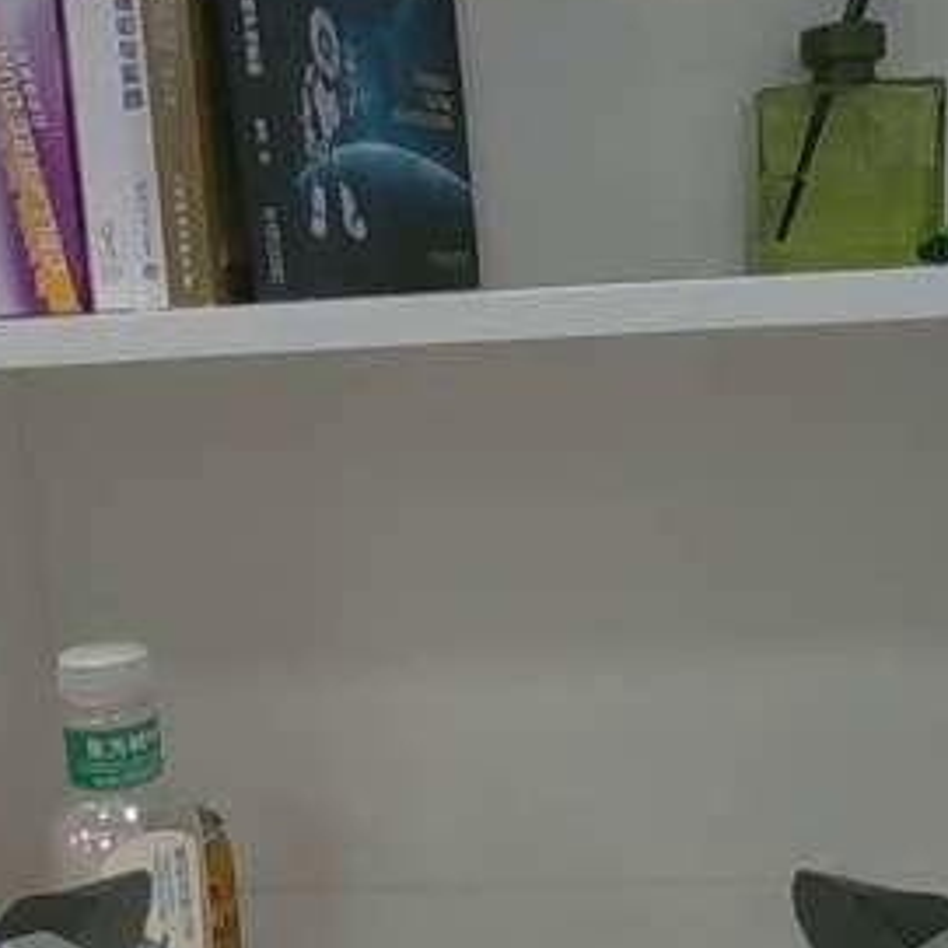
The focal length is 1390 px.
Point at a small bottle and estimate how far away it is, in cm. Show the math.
Position in the image: (862, 211)
Edge pixels: (757, 146), (942, 146)
Apparent size = 942 - 757 = 185 px
True size ≈ 8.4 cm
Depth = focal length · true size / apparent size = 1390 · 8.4 / 185 = 63.1 cm
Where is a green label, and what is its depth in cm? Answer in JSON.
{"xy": [92, 746], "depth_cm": 51.2}
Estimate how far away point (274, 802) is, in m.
0.768
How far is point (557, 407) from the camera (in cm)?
71.2
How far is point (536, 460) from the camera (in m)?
0.718
